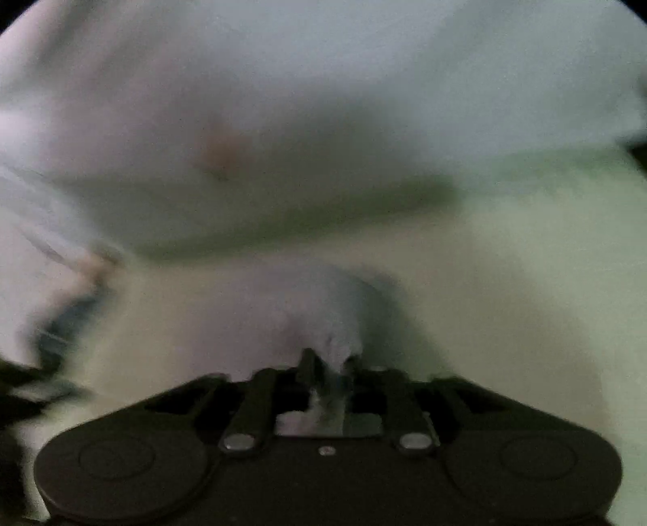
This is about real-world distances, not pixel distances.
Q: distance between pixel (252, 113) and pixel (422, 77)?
13.2 cm.

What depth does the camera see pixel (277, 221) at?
31.6 cm.

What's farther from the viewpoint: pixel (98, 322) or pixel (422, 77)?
Pixel (98, 322).

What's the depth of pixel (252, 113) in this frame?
20.5 cm.

